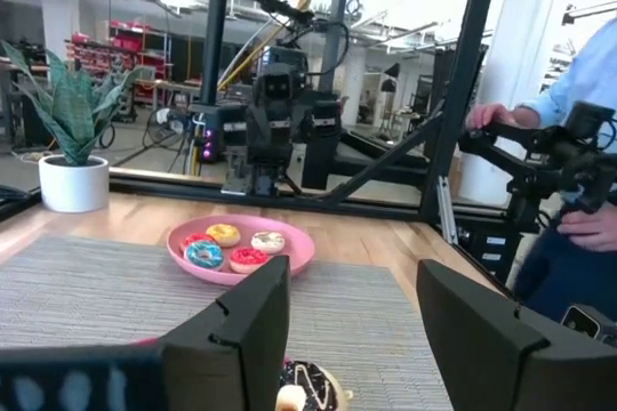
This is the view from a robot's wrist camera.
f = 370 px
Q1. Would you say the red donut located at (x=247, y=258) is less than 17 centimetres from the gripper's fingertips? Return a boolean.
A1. false

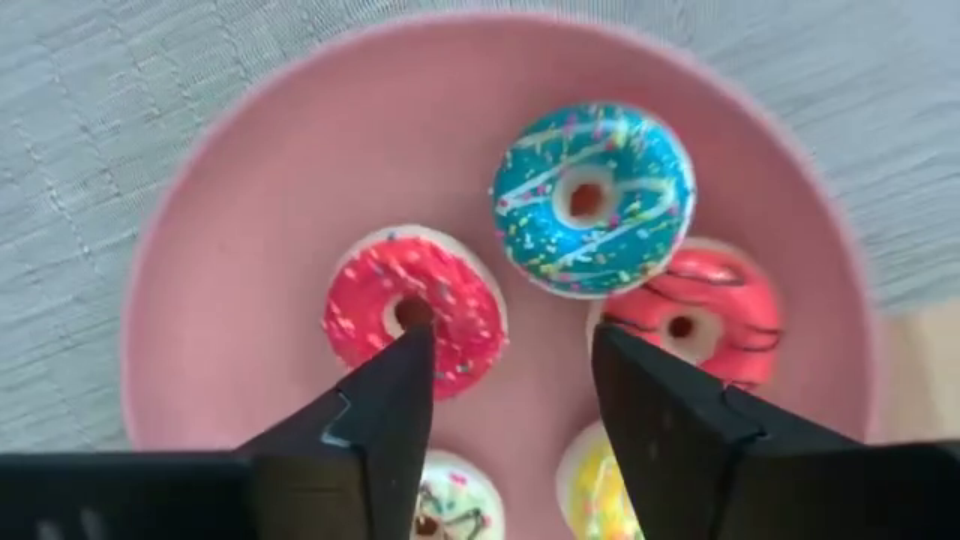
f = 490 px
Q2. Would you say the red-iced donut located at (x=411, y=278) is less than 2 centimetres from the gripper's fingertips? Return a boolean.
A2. false

